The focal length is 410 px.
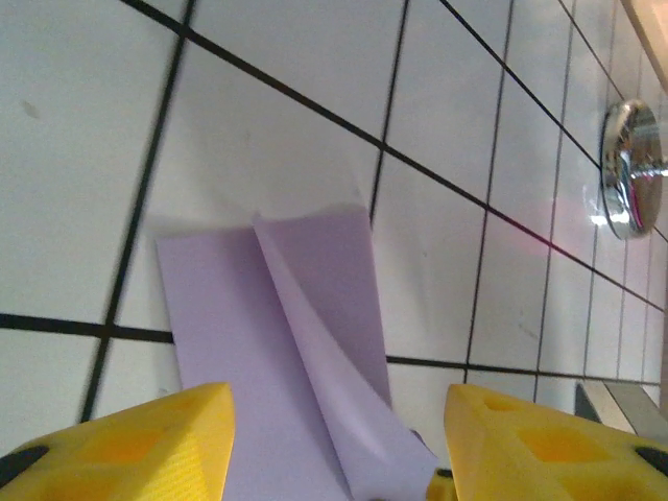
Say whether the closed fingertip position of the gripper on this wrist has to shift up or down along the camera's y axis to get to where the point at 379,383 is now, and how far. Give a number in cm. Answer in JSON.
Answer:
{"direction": "down", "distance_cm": 2.9}

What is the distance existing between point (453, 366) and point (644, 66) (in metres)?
0.508

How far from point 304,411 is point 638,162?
0.422 metres

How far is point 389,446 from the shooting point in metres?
0.183

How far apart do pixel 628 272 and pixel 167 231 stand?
513 millimetres

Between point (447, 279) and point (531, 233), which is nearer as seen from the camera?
point (447, 279)

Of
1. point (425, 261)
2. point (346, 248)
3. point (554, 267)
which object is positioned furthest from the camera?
point (554, 267)

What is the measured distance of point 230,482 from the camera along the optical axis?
0.149m

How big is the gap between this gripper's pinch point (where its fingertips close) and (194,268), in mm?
73

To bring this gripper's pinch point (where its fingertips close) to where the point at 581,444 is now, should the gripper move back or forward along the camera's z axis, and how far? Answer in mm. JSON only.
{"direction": "back", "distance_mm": 26}

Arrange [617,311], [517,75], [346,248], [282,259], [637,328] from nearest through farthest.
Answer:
1. [282,259]
2. [346,248]
3. [517,75]
4. [617,311]
5. [637,328]

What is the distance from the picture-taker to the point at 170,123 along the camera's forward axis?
13.4 centimetres

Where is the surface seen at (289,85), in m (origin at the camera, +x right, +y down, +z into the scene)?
(-0.017, -0.067, 0.165)

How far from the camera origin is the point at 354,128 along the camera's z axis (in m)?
0.188

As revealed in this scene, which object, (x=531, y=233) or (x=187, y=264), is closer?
(x=187, y=264)

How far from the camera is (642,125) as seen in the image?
0.416 metres

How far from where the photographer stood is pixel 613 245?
42.9cm

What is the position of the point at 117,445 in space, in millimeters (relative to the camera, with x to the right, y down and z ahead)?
(-37, 33, 71)

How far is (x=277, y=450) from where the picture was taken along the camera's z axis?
6.36 inches

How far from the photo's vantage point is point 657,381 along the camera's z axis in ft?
1.802

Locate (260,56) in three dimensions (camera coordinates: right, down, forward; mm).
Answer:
(-27, -74, 156)

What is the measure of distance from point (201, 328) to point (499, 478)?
0.105 meters

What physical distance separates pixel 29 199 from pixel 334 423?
0.136m

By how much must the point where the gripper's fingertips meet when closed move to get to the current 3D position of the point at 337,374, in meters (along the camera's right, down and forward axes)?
(0.001, 0.018, 0.082)

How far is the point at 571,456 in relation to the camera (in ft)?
0.236

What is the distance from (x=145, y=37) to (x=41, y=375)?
0.346 feet

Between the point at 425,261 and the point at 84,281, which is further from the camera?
the point at 425,261
